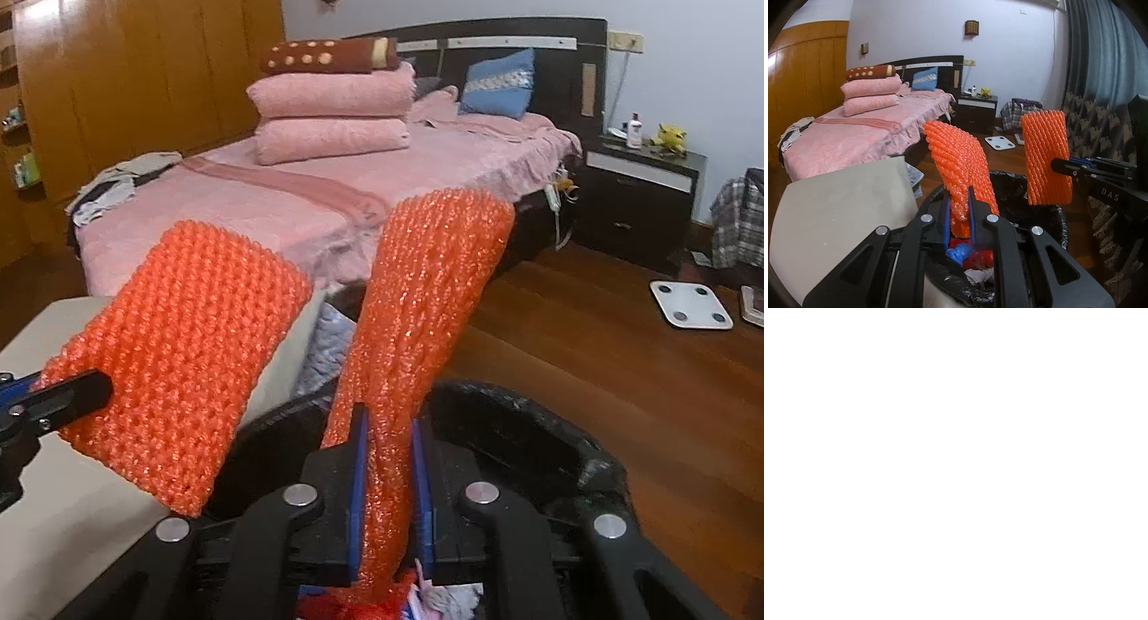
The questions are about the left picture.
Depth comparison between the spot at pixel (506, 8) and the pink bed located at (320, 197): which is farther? the spot at pixel (506, 8)
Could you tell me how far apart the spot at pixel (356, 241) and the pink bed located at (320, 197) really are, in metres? approx. 0.184 m
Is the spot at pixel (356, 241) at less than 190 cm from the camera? yes
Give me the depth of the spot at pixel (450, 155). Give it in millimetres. approx. 1380 mm
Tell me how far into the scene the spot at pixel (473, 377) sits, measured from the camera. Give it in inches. approx. 44.0 in
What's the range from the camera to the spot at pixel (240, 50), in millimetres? approx. 2952 mm
